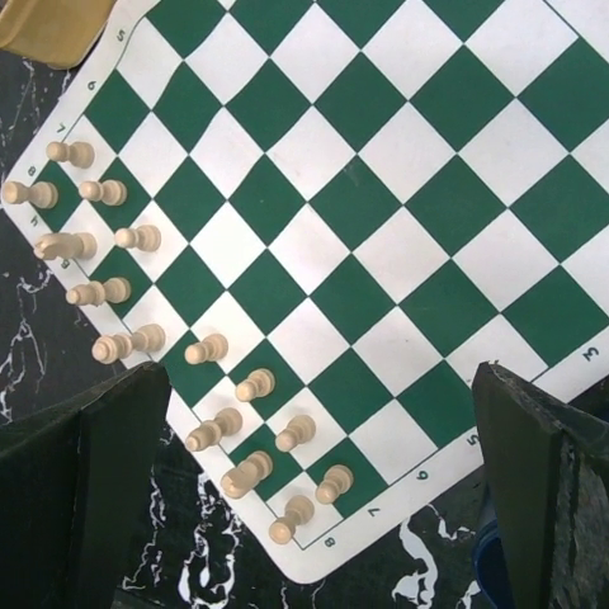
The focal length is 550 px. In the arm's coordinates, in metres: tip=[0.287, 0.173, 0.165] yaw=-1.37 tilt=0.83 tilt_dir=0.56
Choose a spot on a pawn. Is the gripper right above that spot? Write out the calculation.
Pawn: at (298, 508)
Going straight down, the gripper lands at: (429, 314)
Gap right in the image ~ -0.074 m
Gap up in the image ~ -0.117 m
Image right, in the arm's axes = (cos(yaw), sin(yaw)) = (cos(-1.37), sin(-1.37)) = (0.199, -0.980)
Image up, in the arm's axes = (-sin(yaw), cos(yaw)) = (0.980, 0.199)
Move = gap right * image right + gap up * image up = -0.074 * (0.199, -0.980) + (-0.117) * (0.980, 0.199) = (-0.129, 0.049) m
New position = tip + move = (0.287, 0.173) + (-0.129, 0.049) = (0.158, 0.222) m
Length of the move = sqrt((-0.129)**2 + 0.049**2) = 0.138 m
Lined up (within 0.02 m)? 0.138 >= 0.02, so no
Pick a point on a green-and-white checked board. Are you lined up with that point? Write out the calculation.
Green-and-white checked board: at (451, 184)
Going straight down, the gripper lands at: (429, 314)
Gap right in the image ~ 0.010 m
Gap up in the image ~ 0.066 m
Image right, in the arm's axes = (cos(yaw), sin(yaw)) = (cos(-1.37), sin(-1.37)) = (0.199, -0.980)
Image up, in the arm's axes = (-sin(yaw), cos(yaw)) = (0.980, 0.199)
Move = gap right * image right + gap up * image up = 0.010 * (0.199, -0.980) + 0.066 * (0.980, 0.199) = (0.067, 0.003) m
New position = tip + move = (0.287, 0.173) + (0.067, 0.003) = (0.354, 0.176) m
Length of the move = sqrt(0.067**2 + 0.003**2) = 0.067 m
Lined up (within 0.02 m)? 0.067 >= 0.02, so no
